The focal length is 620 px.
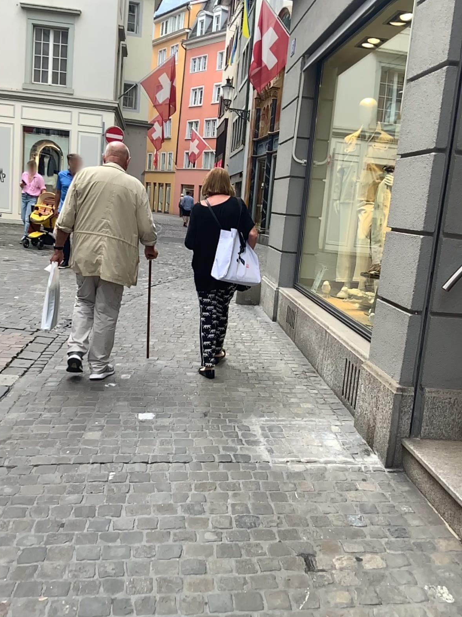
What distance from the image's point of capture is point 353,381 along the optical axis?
401 centimetres

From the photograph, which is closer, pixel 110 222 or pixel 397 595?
pixel 397 595

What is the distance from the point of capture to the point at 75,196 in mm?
4225

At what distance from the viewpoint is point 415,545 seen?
2542 millimetres

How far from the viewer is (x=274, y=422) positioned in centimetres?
382

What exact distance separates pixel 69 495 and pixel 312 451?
1323 mm

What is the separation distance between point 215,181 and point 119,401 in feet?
5.62

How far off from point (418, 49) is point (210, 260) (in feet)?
6.47

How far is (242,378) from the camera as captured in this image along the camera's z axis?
4.68 meters

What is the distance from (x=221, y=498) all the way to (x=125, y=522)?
47 cm

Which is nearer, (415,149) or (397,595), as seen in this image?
(397,595)

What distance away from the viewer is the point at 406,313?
10.8ft

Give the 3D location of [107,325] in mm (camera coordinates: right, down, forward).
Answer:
(-888, 122, 4521)

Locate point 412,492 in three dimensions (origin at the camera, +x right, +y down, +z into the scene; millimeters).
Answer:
(880, 894, 3001)

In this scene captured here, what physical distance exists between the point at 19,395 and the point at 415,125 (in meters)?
2.88

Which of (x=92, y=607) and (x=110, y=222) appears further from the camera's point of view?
(x=110, y=222)

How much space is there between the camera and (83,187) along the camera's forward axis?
418 cm

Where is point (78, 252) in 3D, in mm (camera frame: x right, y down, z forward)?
(-1039, -383, 4286)

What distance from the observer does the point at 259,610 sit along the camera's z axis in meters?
2.11

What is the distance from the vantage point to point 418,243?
3.17 m

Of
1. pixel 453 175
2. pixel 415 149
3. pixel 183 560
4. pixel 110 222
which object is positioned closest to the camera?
pixel 183 560

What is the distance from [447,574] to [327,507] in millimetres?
620

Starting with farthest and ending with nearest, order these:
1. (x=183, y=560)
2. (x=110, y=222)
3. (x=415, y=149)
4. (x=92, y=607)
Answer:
(x=110, y=222), (x=415, y=149), (x=183, y=560), (x=92, y=607)
